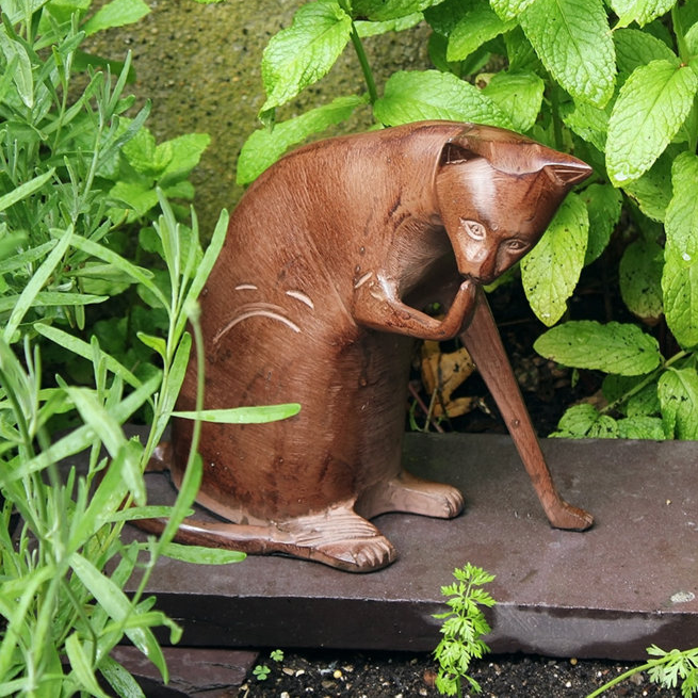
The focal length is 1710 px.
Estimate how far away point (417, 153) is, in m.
0.702
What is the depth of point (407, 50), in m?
0.932
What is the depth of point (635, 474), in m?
0.831
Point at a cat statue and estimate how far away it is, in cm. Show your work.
Position in the image: (357, 333)
Edge pixels: (245, 550), (466, 125)
Span in pixels = √((466 − 245)² + (550 − 125)²) = 479 px
Physical span ≈ 20.7 cm
Distance from the camera = focal length × physical span / span in pixels = 1710 × 20.7 / 479 = 73.9 cm
